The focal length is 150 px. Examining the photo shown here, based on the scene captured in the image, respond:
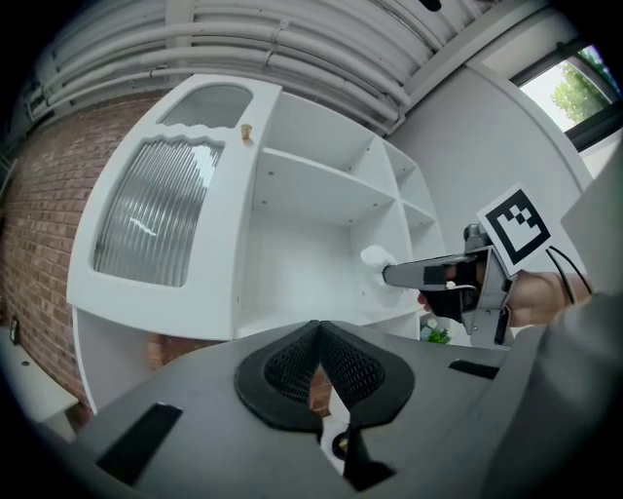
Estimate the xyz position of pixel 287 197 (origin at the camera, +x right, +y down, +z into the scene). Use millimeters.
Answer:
(-79, -142, 401)

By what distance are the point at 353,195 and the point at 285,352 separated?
1.331 feet

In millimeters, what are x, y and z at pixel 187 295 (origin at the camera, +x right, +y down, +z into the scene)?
(-150, 56, 136)

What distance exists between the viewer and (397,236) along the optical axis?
0.390 meters

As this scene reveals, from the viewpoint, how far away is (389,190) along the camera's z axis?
42.3 cm

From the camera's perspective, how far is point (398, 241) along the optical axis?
38.6 centimetres

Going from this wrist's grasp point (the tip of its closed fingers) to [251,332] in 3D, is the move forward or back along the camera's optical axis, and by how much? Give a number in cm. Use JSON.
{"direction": "forward", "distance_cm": 6.1}

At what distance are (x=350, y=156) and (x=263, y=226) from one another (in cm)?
49.5

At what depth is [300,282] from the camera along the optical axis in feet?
1.513

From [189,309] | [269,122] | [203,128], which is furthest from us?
[269,122]

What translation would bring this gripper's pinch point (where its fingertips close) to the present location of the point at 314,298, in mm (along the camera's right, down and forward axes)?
(-11, 114, 356)

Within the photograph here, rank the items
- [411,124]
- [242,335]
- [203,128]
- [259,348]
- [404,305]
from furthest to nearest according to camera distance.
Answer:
[411,124], [404,305], [203,128], [242,335], [259,348]

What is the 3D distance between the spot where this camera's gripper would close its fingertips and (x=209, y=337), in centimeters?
14.3

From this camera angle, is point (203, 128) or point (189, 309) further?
point (203, 128)

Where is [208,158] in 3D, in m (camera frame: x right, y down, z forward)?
(-0.175, -0.146, 0.189)

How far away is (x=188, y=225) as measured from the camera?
159 millimetres

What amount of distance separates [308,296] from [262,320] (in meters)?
0.248

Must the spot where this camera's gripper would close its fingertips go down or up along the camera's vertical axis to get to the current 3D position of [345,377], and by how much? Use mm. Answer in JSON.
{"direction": "down", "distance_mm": 22}

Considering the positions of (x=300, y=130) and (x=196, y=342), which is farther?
(x=300, y=130)

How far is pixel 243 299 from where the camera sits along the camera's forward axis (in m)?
0.377

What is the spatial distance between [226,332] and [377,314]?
10.62 inches

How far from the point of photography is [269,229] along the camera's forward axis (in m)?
0.461

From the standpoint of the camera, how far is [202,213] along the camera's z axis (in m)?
0.164

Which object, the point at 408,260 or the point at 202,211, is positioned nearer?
the point at 202,211

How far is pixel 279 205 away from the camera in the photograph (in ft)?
1.431

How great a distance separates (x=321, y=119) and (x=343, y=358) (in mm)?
640

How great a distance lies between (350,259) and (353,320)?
1.130ft
